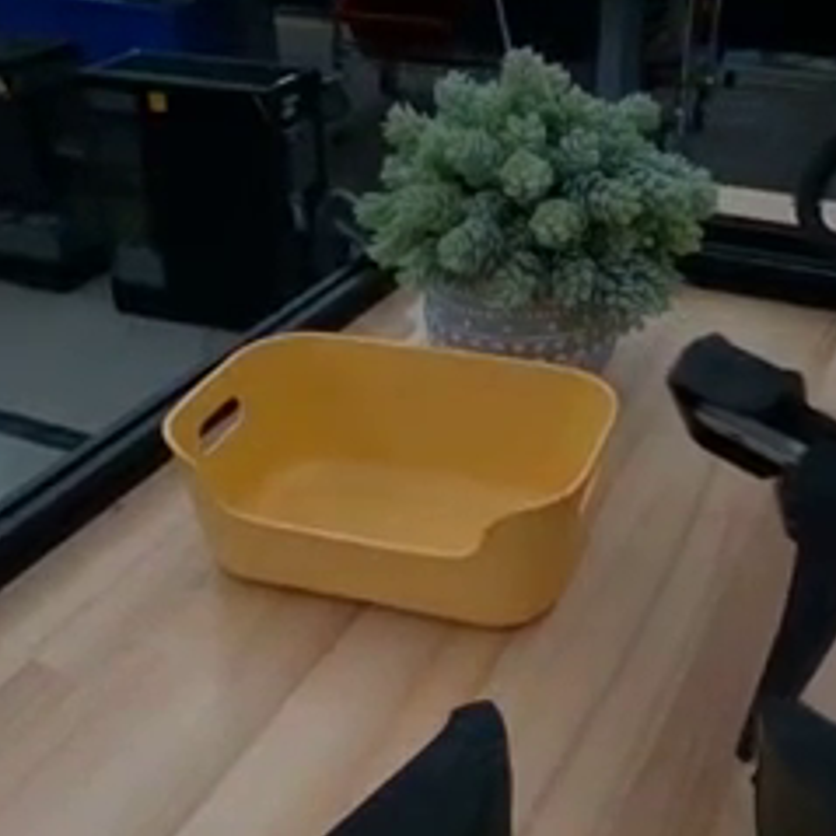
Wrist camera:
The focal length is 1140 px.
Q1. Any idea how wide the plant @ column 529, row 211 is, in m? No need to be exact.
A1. Close to 0.10m.

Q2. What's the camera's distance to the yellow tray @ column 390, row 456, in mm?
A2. Somewhere near 479mm.

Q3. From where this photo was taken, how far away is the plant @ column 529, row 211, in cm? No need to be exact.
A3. Approximately 46cm.

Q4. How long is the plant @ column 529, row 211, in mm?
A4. Roughly 142mm at its longest.

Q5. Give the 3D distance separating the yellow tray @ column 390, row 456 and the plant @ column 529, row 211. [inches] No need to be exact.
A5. 5in

